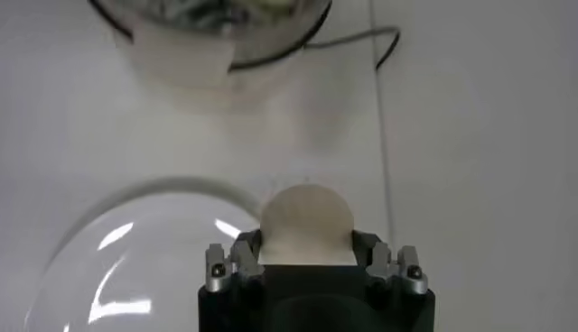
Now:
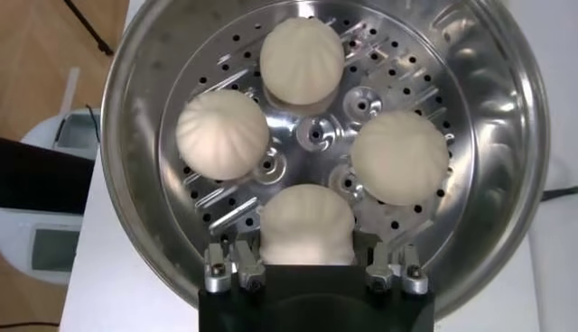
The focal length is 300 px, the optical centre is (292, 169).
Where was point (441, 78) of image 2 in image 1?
out of view
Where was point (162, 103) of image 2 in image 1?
out of view
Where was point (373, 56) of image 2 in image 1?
out of view
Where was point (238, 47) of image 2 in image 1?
out of view
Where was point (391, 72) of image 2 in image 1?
out of view
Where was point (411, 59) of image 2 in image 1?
out of view
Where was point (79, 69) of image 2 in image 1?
out of view
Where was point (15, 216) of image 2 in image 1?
out of view
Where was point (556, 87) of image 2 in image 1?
out of view
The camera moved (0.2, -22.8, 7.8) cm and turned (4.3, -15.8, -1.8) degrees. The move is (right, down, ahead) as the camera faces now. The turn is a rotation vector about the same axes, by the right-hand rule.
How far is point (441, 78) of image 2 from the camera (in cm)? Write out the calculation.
In image 1: out of view, so can't triangulate
Estimated depth ~ 26.6 cm
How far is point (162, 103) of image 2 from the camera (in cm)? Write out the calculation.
In image 1: out of view, so can't triangulate
Estimated depth ~ 26.2 cm
